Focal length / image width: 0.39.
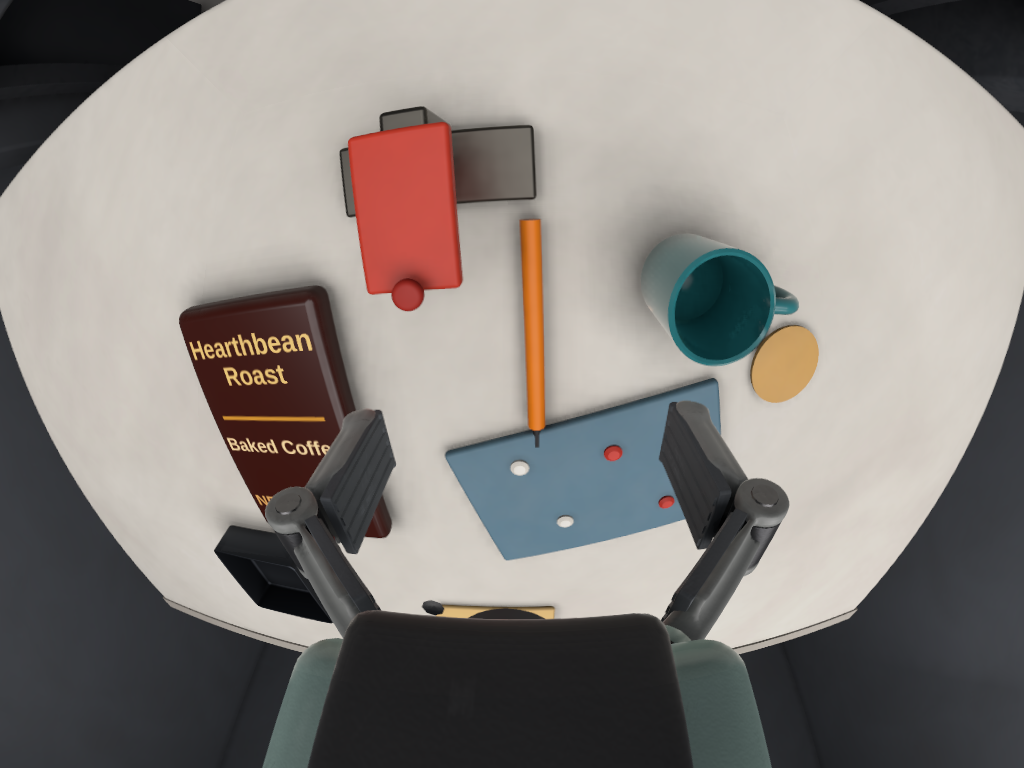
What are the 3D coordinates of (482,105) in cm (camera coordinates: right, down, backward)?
(-1.9, -17.9, -21.3)

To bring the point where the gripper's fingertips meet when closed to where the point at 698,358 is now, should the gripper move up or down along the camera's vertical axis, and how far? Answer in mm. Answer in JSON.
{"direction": "up", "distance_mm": 32}

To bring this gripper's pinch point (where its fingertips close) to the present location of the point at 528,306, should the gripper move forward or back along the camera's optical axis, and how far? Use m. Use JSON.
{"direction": "forward", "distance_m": 0.132}

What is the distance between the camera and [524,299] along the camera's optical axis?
0.876 ft

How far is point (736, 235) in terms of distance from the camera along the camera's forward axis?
24.5cm

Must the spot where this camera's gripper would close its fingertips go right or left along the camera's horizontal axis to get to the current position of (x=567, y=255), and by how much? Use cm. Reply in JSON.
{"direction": "right", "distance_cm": 3.3}

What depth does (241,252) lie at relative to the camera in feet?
0.85

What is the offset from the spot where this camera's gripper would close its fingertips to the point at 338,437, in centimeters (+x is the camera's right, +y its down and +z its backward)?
(-6.0, 0.0, 1.7)

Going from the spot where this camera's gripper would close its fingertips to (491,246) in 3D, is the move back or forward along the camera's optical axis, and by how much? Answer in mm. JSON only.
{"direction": "forward", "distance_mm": 125}

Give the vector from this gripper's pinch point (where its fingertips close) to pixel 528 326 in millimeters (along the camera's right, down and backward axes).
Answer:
(7, -57, -139)

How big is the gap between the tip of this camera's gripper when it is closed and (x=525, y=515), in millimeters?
258

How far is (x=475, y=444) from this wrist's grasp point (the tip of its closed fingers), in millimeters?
206

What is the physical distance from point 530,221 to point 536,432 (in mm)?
164

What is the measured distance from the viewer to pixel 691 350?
22.1cm

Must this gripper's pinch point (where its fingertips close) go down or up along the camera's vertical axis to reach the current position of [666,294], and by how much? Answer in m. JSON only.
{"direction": "up", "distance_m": 0.067}

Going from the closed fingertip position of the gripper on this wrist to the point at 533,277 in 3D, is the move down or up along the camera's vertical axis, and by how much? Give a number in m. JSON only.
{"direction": "up", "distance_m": 0.087}

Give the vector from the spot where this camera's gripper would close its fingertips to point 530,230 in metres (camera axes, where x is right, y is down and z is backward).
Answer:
(0.007, -0.115, -0.106)

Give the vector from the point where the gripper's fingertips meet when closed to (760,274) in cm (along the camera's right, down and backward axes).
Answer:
(13.9, -8.1, -6.0)
